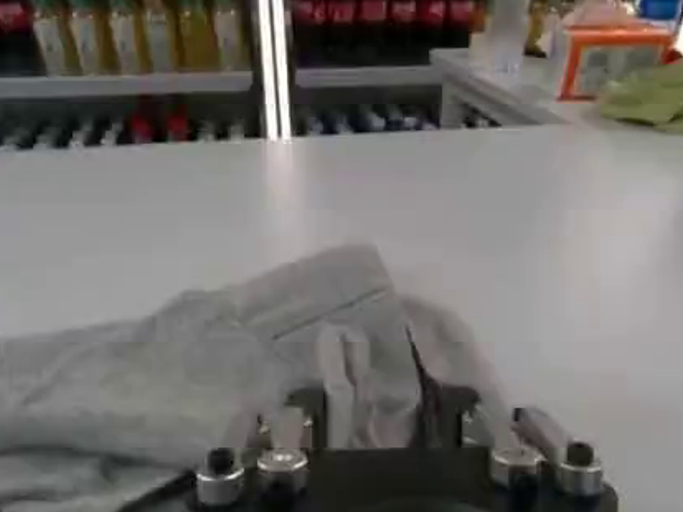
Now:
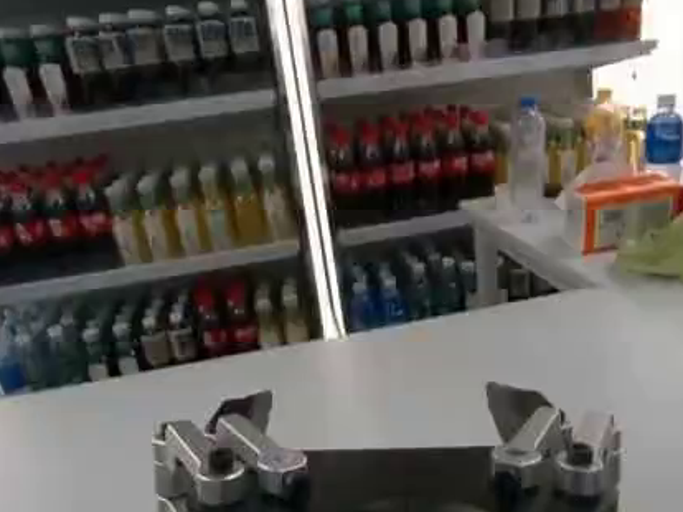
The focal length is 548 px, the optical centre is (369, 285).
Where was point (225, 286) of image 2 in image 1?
[166, 119]
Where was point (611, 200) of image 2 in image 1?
[599, 42]
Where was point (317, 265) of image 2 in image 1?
[269, 105]
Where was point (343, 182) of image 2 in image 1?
[307, 11]
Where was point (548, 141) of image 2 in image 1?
out of view
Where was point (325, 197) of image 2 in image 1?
[285, 29]
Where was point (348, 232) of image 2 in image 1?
[308, 71]
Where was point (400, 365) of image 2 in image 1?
[351, 166]
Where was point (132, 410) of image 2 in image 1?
[35, 178]
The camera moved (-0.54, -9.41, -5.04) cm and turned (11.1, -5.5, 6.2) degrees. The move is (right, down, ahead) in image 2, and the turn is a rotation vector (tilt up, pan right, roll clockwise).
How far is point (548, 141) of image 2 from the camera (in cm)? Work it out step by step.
Same point in image 1: out of view, so can't triangulate
Depth by eye: about 141.1 cm
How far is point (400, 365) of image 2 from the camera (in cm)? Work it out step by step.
Same point in image 1: (351, 166)
Lens distortion: small
With the camera's turn undone = (351, 166) rotated by (-11.1, 5.5, -6.2) degrees = (397, 274)
Parallax in y = 274 - 365 = -91 px
Pixels from centre = 274 - 285 = -11 px
Depth = (focal length * move down - pixels from centre * move ahead) / parallax = (548 * (-9.41) - (-11) * (-5.04)) / (-91) = (-5156.68 - 55.44) / (-91) = -5212.12 / (-91) = 57.3 cm
